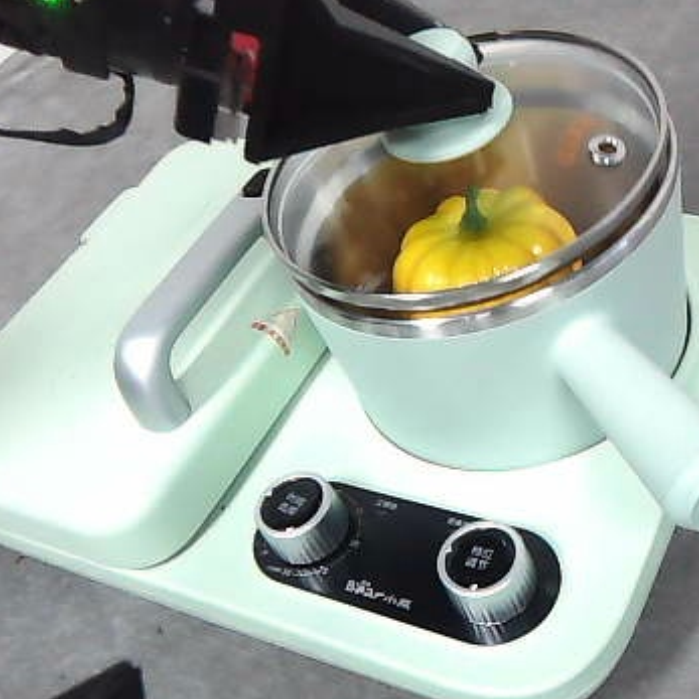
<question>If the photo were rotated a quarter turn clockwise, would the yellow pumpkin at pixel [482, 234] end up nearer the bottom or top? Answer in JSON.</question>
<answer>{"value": "bottom"}</answer>
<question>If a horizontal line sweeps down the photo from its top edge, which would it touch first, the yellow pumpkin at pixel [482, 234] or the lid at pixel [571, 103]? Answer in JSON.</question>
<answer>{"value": "the lid"}</answer>
